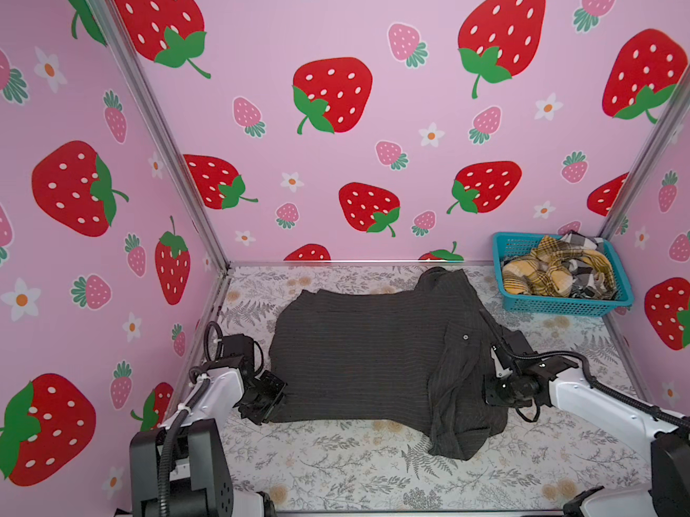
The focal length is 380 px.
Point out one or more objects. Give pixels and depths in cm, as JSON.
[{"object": "dark grey pinstriped shirt", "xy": [423, 360], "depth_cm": 93.2}, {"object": "teal plastic basket", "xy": [505, 244], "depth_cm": 119.0}, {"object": "grey white shirt in basket", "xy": [585, 282], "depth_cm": 102.1}, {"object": "yellow plaid shirt in basket", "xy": [544, 271], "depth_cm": 107.8}]
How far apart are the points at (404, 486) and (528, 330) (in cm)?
53.9
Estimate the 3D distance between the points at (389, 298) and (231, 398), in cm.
63.0
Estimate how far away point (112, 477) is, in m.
0.77
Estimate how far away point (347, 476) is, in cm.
83.1
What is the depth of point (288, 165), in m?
1.01
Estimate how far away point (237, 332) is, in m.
1.07
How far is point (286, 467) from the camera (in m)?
0.84
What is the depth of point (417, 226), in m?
1.17
